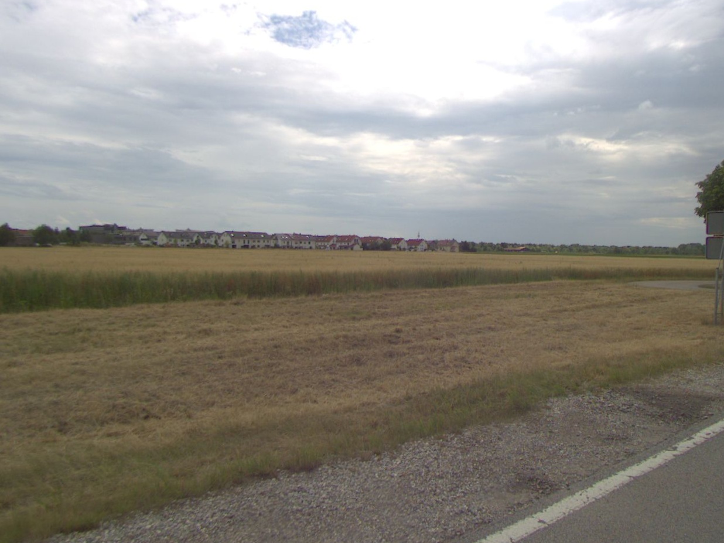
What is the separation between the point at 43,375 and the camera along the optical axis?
7569mm

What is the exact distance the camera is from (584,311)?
16671 millimetres

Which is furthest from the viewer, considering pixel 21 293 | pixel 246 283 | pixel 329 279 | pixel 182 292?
pixel 329 279

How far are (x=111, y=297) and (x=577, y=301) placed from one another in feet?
48.8

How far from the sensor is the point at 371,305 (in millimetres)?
17389

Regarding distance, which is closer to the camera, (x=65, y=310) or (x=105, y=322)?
(x=105, y=322)

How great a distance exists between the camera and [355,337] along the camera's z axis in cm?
1090

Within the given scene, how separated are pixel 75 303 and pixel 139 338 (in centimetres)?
633

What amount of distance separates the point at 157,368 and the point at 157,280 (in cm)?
1083

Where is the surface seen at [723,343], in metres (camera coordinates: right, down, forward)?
(6.77, 1.30, 10.45)

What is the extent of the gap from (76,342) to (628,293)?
2094cm

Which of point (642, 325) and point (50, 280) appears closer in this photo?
point (642, 325)

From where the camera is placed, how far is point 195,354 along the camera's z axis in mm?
9278

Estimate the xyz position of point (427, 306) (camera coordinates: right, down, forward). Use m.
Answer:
(1.99, 1.01, 17.51)

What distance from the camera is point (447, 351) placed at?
9.68 metres

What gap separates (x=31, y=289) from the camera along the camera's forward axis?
15736 millimetres

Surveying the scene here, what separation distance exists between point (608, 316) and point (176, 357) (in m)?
11.8

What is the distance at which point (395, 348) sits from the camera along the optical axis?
9702mm

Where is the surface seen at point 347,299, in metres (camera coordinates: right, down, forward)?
(-0.44, 0.89, 19.41)

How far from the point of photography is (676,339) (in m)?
11.1

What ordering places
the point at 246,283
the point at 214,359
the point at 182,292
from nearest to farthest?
the point at 214,359, the point at 182,292, the point at 246,283

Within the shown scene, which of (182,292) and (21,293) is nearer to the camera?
(21,293)

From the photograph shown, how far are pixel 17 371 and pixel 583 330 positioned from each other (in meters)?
10.6
